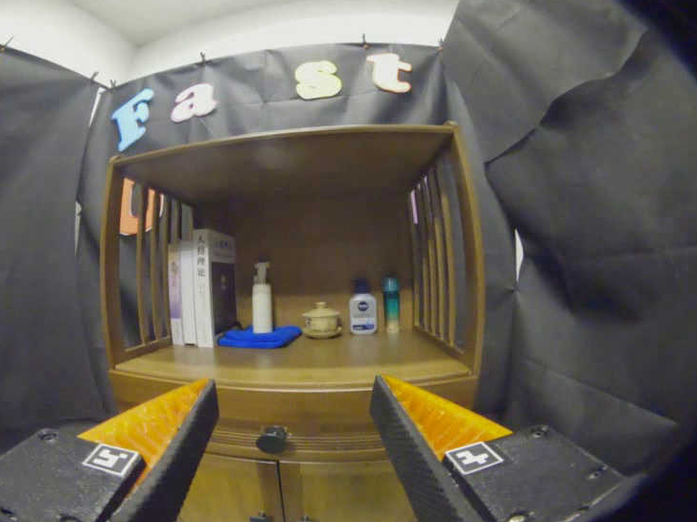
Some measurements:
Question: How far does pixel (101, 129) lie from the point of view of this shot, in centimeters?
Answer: 106.3

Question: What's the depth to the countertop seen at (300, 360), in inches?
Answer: 20.2

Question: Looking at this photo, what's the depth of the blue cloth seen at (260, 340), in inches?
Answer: 25.0

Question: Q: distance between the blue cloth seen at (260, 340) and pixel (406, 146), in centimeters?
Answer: 53.5

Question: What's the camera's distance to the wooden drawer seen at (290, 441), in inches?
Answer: 13.6

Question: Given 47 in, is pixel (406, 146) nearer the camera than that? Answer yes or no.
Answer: Yes

